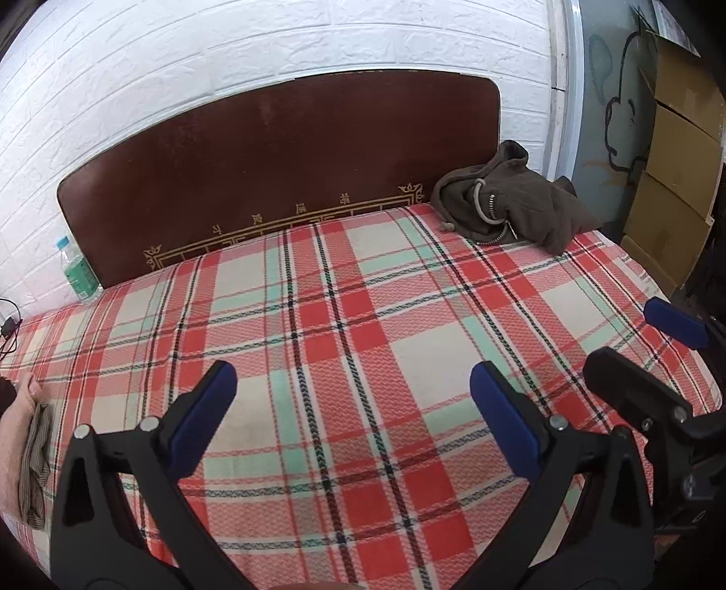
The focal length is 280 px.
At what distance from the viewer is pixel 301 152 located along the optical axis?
37.6cm

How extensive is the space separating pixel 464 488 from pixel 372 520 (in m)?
0.076

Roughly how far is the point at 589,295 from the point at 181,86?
65.7 cm

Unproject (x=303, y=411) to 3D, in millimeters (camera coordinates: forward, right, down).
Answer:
(236, -48, 111)

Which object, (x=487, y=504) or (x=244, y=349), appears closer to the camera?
(x=487, y=504)

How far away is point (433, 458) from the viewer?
0.191 m

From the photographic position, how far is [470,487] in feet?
0.543

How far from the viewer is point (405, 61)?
0.331 m

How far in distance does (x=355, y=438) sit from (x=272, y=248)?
1.059ft

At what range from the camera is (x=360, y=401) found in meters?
0.239

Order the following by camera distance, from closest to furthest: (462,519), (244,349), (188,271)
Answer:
(462,519) → (244,349) → (188,271)

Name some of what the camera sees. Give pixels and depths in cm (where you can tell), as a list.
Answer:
- brown hoodie (513, 213): 32.6 cm
- headboard (282, 168): 38.4 cm
- plaid blanket (364, 327): 30.0 cm
- bottle (76, 271)

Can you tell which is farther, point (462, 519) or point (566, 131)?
point (566, 131)

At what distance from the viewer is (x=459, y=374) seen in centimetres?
24.4

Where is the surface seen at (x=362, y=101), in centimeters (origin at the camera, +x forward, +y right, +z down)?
(34.5, 1.0, -28.0)

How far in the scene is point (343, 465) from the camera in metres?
0.196

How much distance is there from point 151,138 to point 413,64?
42.6 centimetres

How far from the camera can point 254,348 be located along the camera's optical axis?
0.970ft
